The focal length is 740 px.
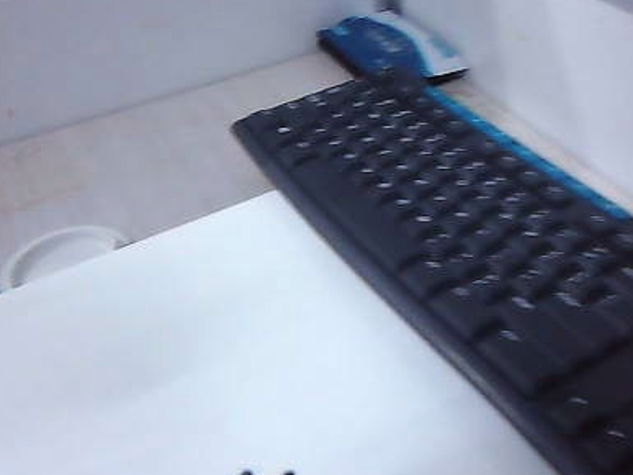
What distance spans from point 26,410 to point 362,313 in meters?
0.169

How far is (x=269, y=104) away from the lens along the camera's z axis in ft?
2.197

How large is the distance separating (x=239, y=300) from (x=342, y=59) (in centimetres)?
36.4

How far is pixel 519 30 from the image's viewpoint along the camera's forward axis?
1.907ft

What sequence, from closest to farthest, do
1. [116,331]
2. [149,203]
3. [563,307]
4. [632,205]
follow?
[563,307] → [116,331] → [632,205] → [149,203]

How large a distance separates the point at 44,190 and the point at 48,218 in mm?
38

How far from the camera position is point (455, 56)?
26.14 inches

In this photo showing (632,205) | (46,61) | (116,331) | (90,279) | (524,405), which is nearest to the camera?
(524,405)

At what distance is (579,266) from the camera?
373 millimetres

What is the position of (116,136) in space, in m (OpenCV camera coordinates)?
(-0.173, -0.087, 0.646)

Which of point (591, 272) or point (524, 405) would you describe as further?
point (591, 272)

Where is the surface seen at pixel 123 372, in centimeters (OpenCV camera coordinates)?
(-9.5, 6.6, 37.6)

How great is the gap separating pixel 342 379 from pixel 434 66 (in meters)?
0.376

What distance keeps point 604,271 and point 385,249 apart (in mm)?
110

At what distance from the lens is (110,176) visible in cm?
60.1

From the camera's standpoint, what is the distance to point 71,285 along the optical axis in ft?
1.401

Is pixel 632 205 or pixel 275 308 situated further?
pixel 632 205

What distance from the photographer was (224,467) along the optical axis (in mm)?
332

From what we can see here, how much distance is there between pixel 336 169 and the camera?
45.6 centimetres

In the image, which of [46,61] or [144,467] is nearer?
[144,467]

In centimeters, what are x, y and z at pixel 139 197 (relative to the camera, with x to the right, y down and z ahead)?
(-13.6, -3.1, 57.6)

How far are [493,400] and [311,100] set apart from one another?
271mm

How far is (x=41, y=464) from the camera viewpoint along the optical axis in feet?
1.119
